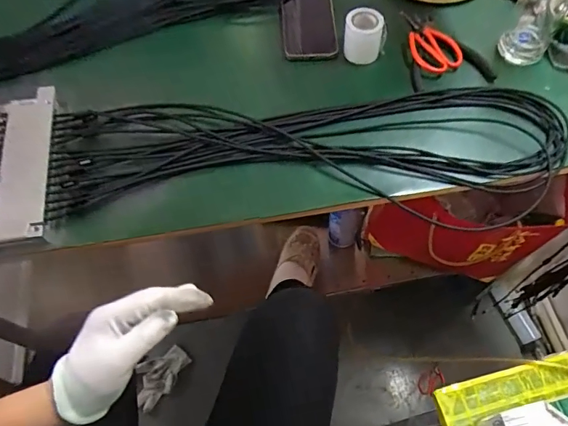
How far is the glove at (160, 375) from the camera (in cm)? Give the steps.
Endpoints: (138, 406), (190, 356)
Actual span ≈ 20.2 cm
Span in pixels = √((190 - 138)² + (406 - 356)²) = 72 px
Focal length ≈ 420 px
Depth = focal length × actual span / span in pixels = 420 × 20.2 / 72 = 117.8 cm
